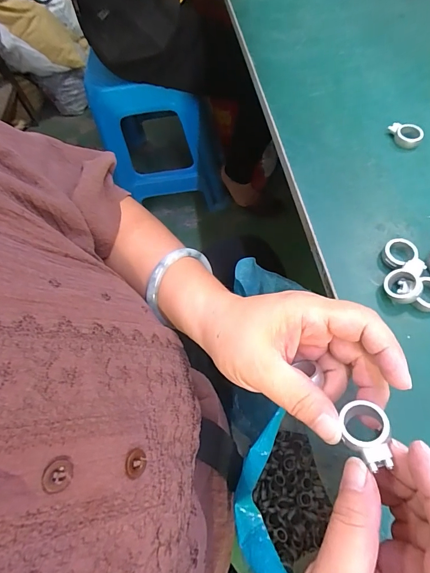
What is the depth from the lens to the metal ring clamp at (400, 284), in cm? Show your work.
Edges: (382, 286), (423, 286)
Real size parallel to the image plane: about 3.1 cm
Size in pixels = 423 - 382 = 41 px
Focal length: about 340 px
Distance from the camera = focal length * real size / size in pixels = 340 * 3.1 / 41 = 25.7 cm
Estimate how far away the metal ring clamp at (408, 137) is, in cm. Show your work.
Edges: (388, 133), (424, 133)
Real size parallel to the image plane: about 3.7 cm
Size in pixels = 424 - 388 = 36 px
Distance from the camera = focal length * real size / size in pixels = 340 * 3.7 / 36 = 34.9 cm
